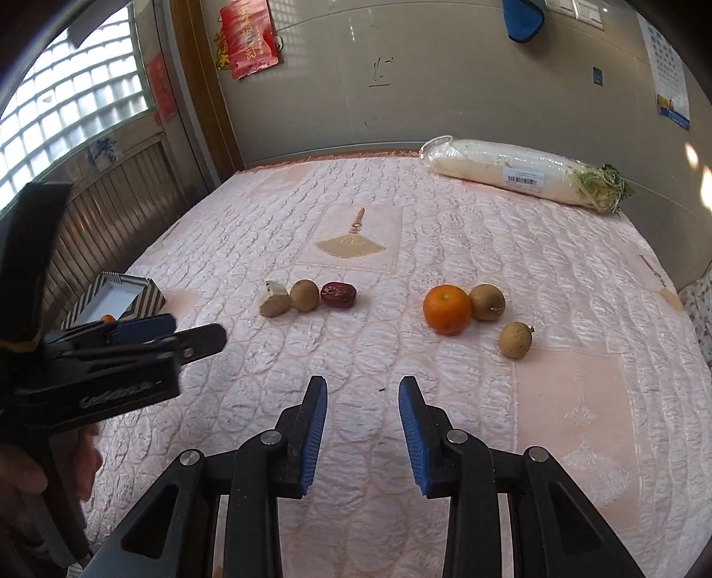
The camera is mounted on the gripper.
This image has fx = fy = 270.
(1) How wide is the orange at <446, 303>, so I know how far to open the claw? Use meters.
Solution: 0.033 m
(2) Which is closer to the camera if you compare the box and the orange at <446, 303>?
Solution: the orange
